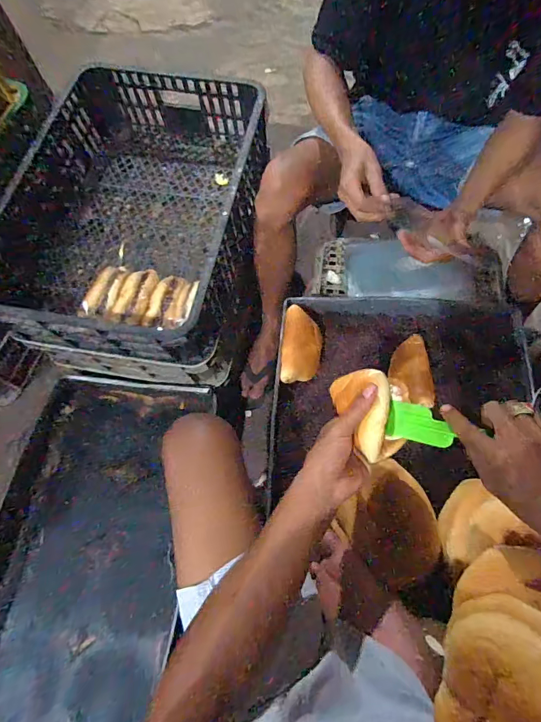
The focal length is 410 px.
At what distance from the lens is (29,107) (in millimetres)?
915

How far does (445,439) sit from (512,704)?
0.759 feet

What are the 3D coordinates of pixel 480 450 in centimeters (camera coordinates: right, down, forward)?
(21.9, 9.2, 39.6)

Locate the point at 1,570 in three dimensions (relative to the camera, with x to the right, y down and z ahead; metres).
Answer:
(-0.508, 0.404, 0.852)

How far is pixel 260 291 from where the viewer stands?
0.923 metres

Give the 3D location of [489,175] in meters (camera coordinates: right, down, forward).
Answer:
(0.439, -0.366, 0.751)

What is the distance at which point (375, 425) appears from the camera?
1.470ft

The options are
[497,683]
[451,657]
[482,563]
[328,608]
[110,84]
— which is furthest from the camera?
[110,84]

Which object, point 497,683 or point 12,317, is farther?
point 12,317

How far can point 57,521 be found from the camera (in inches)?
36.42

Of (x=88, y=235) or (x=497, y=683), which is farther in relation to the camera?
(x=88, y=235)

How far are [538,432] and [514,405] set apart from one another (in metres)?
0.049

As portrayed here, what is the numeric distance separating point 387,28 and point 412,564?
95.3cm

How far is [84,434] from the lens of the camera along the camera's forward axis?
98.4 cm

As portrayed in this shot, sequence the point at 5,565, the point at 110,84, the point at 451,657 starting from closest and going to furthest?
1. the point at 451,657
2. the point at 5,565
3. the point at 110,84

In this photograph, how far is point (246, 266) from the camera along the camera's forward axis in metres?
0.905

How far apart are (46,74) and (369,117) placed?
1.697m

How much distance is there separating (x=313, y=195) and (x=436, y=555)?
2.186 feet

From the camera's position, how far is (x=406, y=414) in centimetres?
46.7

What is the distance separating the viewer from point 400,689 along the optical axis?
422 millimetres

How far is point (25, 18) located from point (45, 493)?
77.41 inches

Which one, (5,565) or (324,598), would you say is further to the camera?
(5,565)

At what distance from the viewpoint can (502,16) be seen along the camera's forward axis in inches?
25.44
